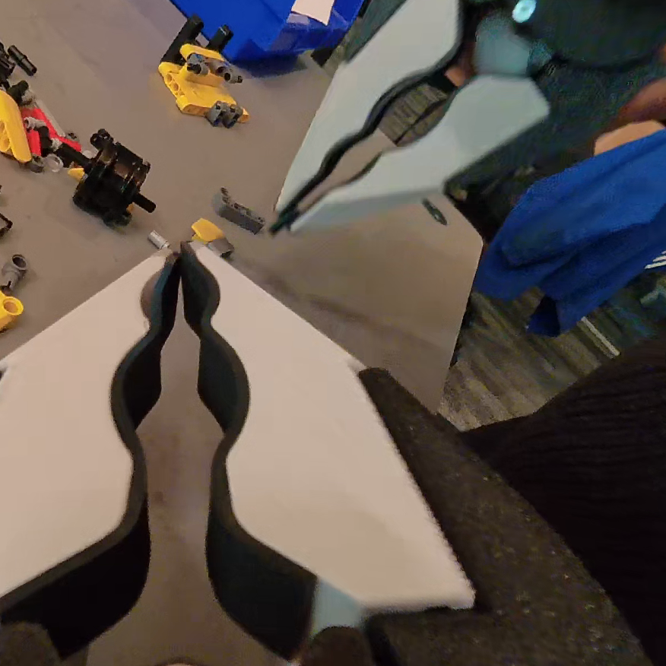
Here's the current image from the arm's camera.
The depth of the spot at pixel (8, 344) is 0.177 m.
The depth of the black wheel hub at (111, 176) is 0.230 m.
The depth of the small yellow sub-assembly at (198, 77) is 0.385 m.
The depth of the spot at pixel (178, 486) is 0.198 m.
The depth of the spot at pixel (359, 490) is 0.080 m.
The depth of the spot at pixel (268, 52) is 0.477 m.
